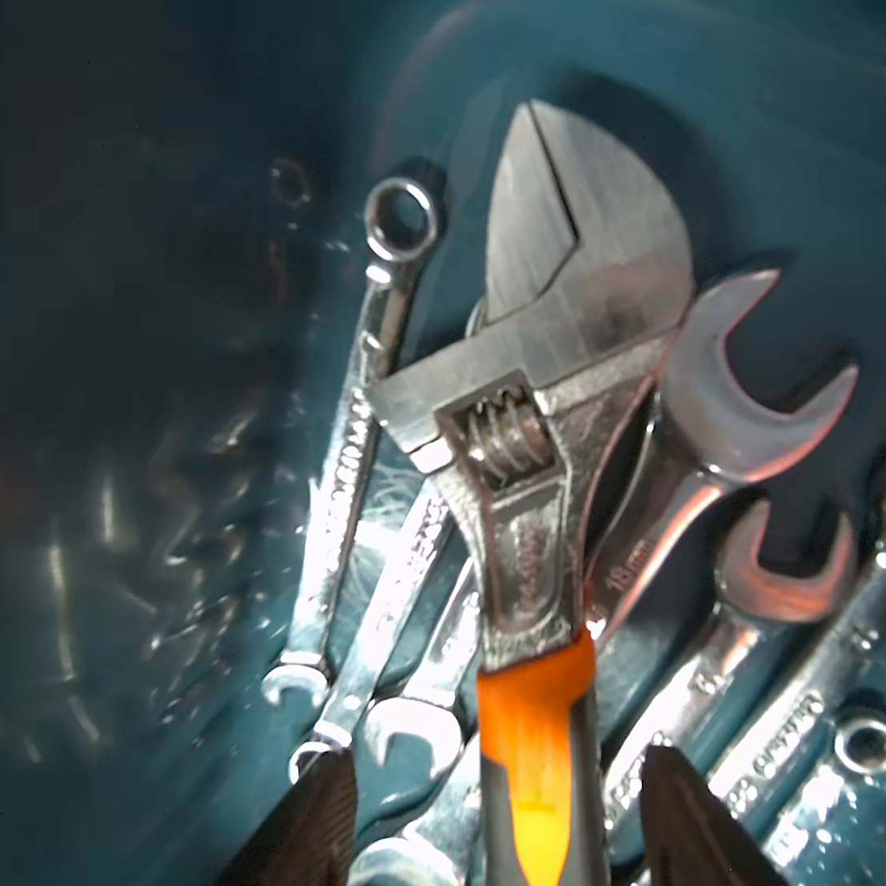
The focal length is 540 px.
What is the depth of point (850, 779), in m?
0.12
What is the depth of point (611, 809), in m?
0.13
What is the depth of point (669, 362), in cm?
9.8
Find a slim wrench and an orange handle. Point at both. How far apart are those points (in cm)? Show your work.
Slim wrench: at (395, 263), depth: about 10.0 cm
Orange handle: at (545, 883), depth: about 9.4 cm
Gap across the image: about 10.6 cm
Depth gap = 10.0 - 9.4 = 0.6 cm
Straight-line distance = sqrt(gap across the image^2 + depth gap^2) = sqrt(10.6^2 + 0.6^2) = 10.6 cm
